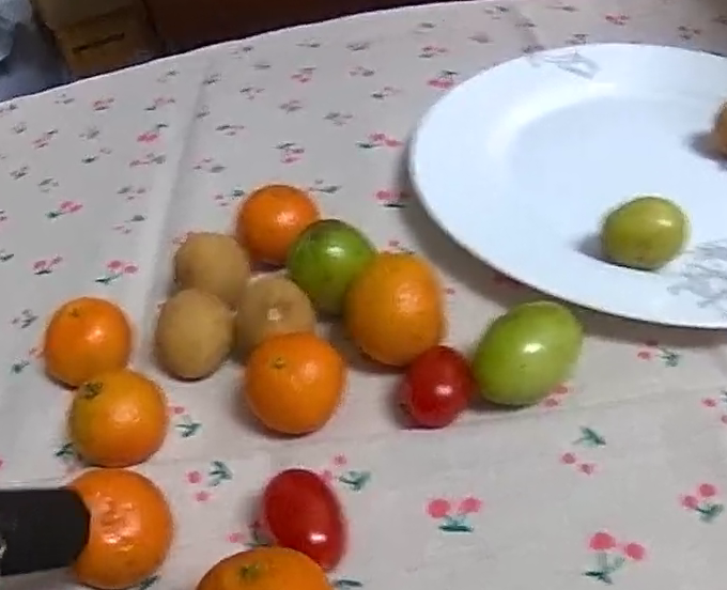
Checking: how far is the spot at pixel (490,43) from my camera right now? (Unit: cm)
Answer:
43 cm
Checking: how far is the spot at pixel (397,48) from my camera right now? (Unit: cm)
Answer:
44 cm
Checking: how far is the spot at pixel (284,550) from my camera right now? (Unit: cm)
Answer:
15 cm
Checking: how far is the spot at pixel (313,49) from my camera right now? (Unit: cm)
Answer:
45 cm
